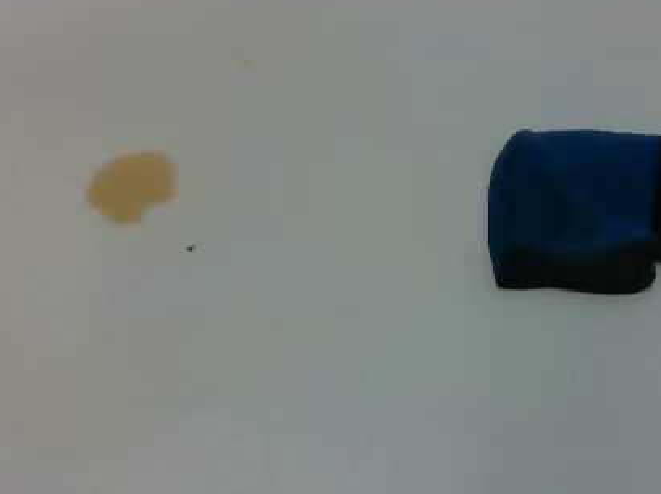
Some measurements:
Q1. Estimate the stain at pixel (138,181)'s real width, not how big it looks in the image.
A. 101 millimeters B. 56 millimeters C. 185 millimeters
A1. B

Q2. Depth reading at the stain at pixel (138,181)?
A. 373 millimeters B. 627 millimeters
A2. B

